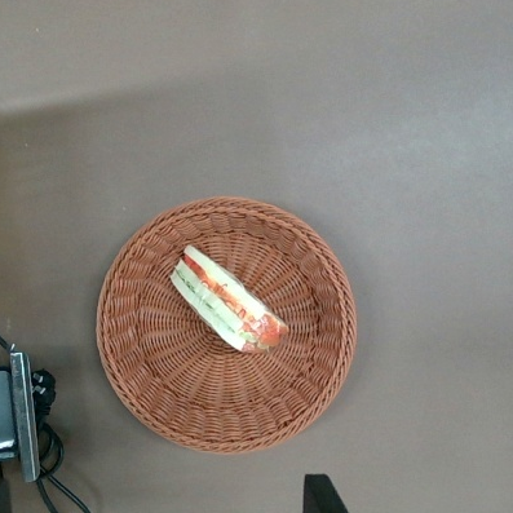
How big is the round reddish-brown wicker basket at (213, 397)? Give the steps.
Actual span ≈ 29.2 cm
Edges: (97, 325), (355, 325)
Span in pixels = 355 − 97 = 258 px
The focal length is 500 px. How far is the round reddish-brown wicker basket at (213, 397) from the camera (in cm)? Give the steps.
Distance from the camera = focal length × actual span / span in pixels = 500 × 29.2 / 258 = 56.6 cm
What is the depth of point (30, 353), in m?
0.631
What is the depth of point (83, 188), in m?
0.601
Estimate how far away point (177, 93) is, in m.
0.582
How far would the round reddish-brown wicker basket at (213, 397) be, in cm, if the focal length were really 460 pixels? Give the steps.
Distance from the camera = focal length × actual span / span in pixels = 460 × 29.2 / 258 = 52.1 cm
